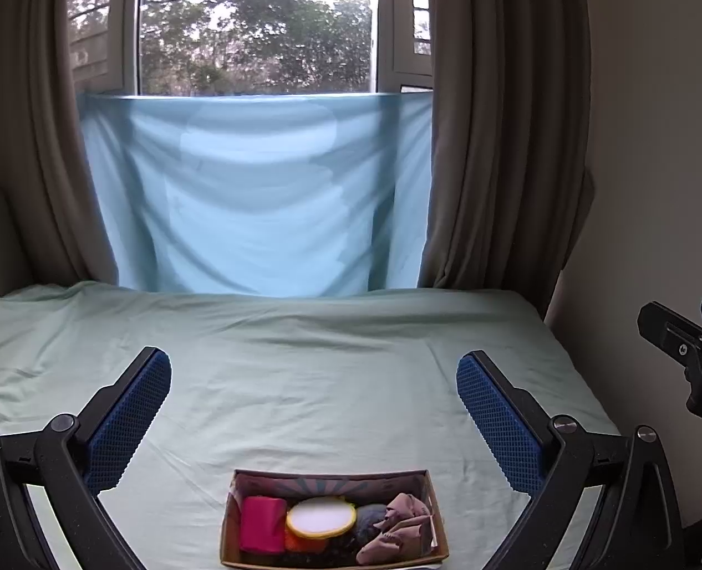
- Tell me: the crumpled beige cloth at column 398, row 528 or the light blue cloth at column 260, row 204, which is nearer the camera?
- That would be the crumpled beige cloth.
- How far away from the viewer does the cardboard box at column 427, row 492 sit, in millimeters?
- The depth is 453 millimeters.
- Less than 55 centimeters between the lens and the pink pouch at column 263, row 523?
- yes
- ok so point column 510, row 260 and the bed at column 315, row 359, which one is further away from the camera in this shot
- Point column 510, row 260 is farther.
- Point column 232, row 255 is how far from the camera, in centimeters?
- The camera is 112.5 centimeters from point column 232, row 255.
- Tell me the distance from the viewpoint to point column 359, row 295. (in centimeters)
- I'd say 102.3 centimeters.
